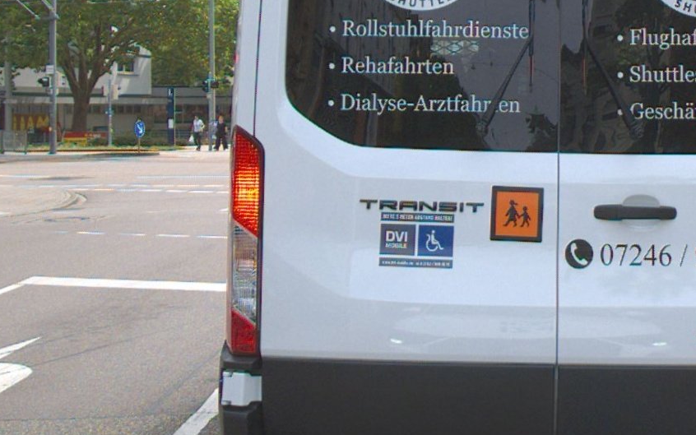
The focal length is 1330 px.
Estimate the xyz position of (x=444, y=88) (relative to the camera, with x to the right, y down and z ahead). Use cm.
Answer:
(28, -36, 384)

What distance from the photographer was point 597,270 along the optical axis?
3727 mm

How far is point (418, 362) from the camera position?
3775 mm

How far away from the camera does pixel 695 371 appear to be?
3646 millimetres

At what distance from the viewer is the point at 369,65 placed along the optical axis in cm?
379

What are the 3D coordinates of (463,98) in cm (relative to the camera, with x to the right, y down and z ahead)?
(32, -32, 368)

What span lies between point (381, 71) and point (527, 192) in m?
0.53

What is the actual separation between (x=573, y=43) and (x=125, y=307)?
8.35 m

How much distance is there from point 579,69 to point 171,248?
13.2 m

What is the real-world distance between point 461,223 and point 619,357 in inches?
22.3

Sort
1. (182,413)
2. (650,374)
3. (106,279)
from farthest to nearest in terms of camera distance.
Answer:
(106,279)
(182,413)
(650,374)

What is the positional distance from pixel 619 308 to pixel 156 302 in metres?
8.51

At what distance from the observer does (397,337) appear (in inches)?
147

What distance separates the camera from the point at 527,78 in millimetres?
3742

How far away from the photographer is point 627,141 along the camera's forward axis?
3731mm

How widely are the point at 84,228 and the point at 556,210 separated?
56.1ft

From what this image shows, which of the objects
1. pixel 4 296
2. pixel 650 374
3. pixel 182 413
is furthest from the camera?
pixel 4 296

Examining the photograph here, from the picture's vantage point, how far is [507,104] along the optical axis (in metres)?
3.70

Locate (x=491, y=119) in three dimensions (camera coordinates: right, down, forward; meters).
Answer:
(0.41, -0.26, 3.75)

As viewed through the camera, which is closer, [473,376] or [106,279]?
[473,376]

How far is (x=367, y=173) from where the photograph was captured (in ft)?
12.3

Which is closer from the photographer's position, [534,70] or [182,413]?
[534,70]
